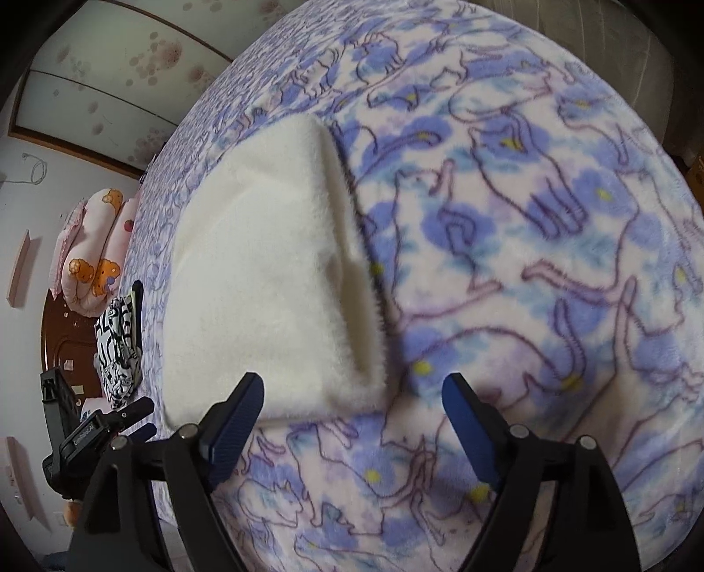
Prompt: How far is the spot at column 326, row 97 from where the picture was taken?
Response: 0.275 m

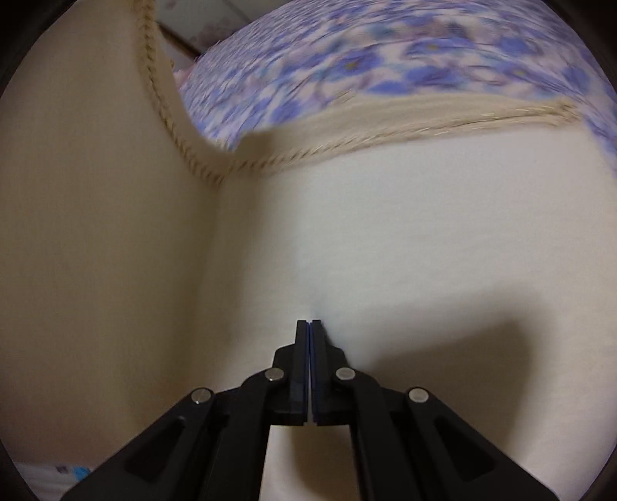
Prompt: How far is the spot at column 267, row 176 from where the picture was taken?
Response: 0.183 m

